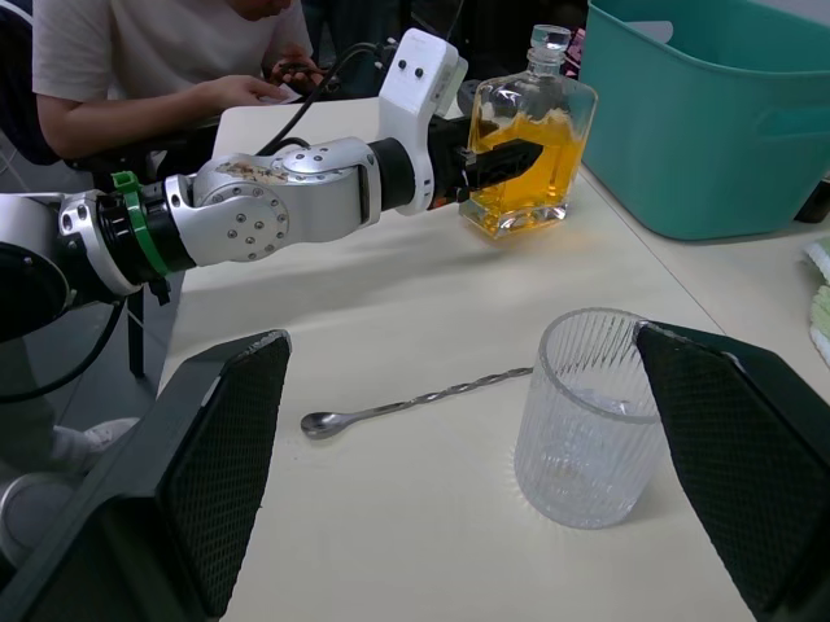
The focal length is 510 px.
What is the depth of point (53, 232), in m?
0.282
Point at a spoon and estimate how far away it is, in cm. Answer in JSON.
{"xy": [320, 426], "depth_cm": 29.5}
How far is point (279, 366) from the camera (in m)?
0.090
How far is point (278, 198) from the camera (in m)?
0.304
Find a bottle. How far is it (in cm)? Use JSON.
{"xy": [540, 106], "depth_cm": 37.7}
